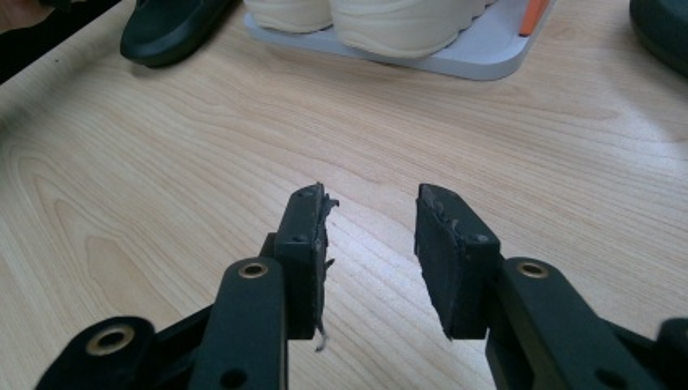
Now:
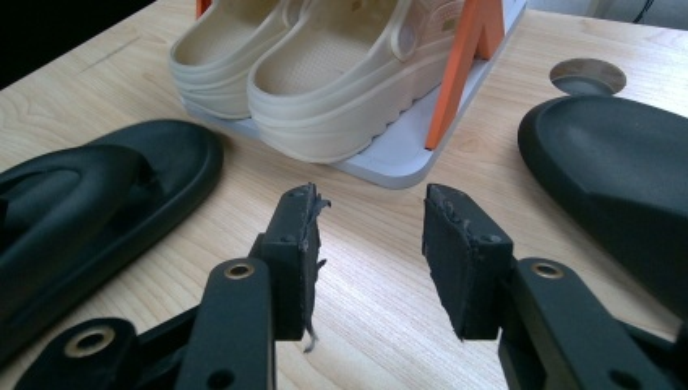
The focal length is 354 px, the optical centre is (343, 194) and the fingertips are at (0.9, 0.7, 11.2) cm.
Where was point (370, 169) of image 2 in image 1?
[460, 60]
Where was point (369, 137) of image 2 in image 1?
[455, 31]
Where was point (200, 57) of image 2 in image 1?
out of view
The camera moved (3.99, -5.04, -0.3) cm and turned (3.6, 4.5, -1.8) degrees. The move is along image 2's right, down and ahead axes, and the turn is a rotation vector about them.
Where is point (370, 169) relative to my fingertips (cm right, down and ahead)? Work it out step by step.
Same point in image 1: (460, 60)
Lens distortion: small
Corrected for the turn = (460, 60) rotated by (-3.6, -4.5, 1.8) degrees = (431, 91)
Shift in y = 91 - 169 = -78 px
Pixels from centre = 91 - 194 = -103 px
Depth = (focal length * move down - pixels from centre * move ahead) / shift = (354 * (-5.04) - (-103) * (-0.3)) / (-78) = (-1784.16 - 30.9) / (-78) = -1815.06 / (-78) = 23.3 cm
Right of the camera = (x - centre x) * depth / focal length = (370 - 343) * 23.3 / 354 = 1.8 cm
Down from the camera = (y - centre y) * depth / focal length = (169 - 194) * 23.3 / 354 = -1.6 cm
From the fingertips = (right, down, depth) - fingertips = (1.8, -1.6, 23.3) - (0.9, 0.7, 11.2) = (0.9, -2.3, 12.1) cm
Would the fingertips close on that exact spot? no
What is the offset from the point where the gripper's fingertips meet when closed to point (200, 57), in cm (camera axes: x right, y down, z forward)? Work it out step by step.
Same point in image 1: out of view, so can't triangulate
Depth by eye ≈ 28.7 cm
Right of the camera = (x - centre x) * depth / focal length = (200 - 343) * 28.7 / 354 = -11.6 cm
Down from the camera = (y - centre y) * depth / focal length = (57 - 194) * 28.7 / 354 = -11.1 cm
From the fingertips = (right, down, depth) - fingertips = (-11.6, -11.1, 28.7) - (0.9, 0.7, 11.2) = (-12.5, -11.8, 17.5) cm
Would the fingertips close on that exact spot? no
